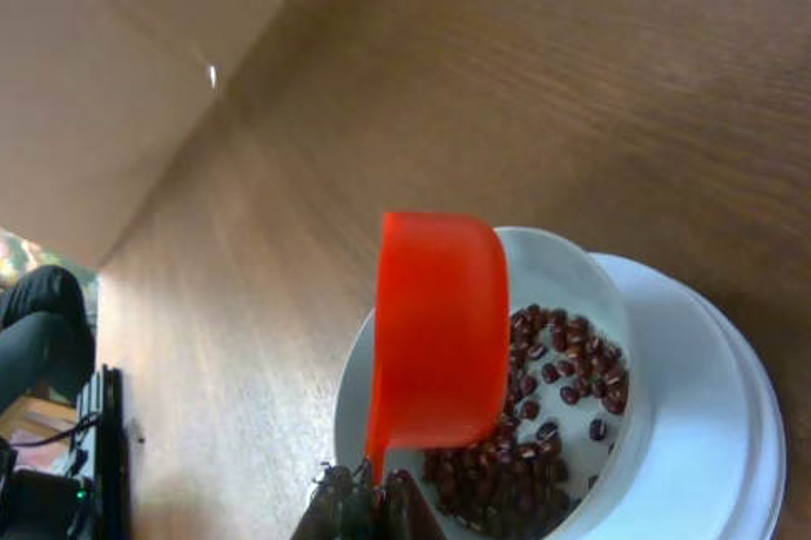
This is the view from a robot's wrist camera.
Prompt: width of the orange scoop? No need to be exact. Say it as you would aloud.
Response: twenty-five millimetres

Prompt: Please estimate the real-world length of the orange scoop, taking its longest visible dimension. No need to be exact. Say it as you would aloud.
Response: forty-seven millimetres

Prompt: depth of the orange scoop
No need to be exact. Say it as you would aloud.
Response: one hundred three millimetres

